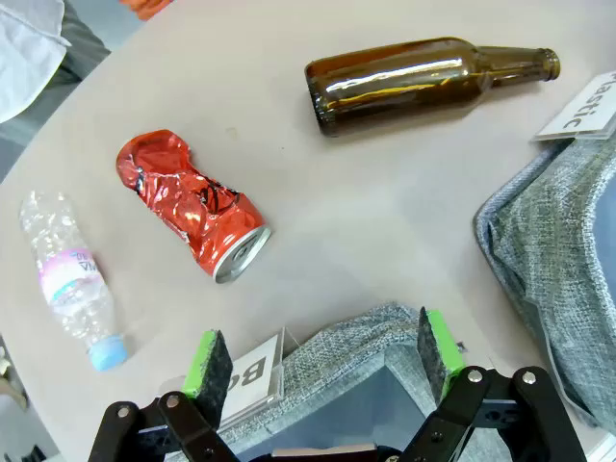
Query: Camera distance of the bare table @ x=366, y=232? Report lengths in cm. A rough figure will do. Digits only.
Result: 24
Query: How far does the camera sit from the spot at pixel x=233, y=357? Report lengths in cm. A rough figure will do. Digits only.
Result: 25
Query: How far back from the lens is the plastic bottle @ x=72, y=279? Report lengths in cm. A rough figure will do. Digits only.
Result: 22
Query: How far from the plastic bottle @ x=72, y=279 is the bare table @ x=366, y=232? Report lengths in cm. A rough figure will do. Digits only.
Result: 22
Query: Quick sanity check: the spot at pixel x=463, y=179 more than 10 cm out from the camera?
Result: Yes
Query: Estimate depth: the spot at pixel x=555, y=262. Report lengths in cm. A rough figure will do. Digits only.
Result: 14
